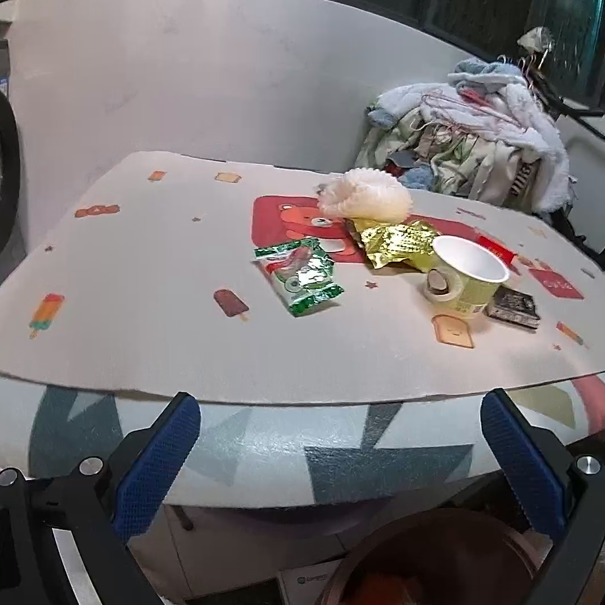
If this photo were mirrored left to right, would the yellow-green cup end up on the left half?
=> yes
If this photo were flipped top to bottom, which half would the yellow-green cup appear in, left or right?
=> right
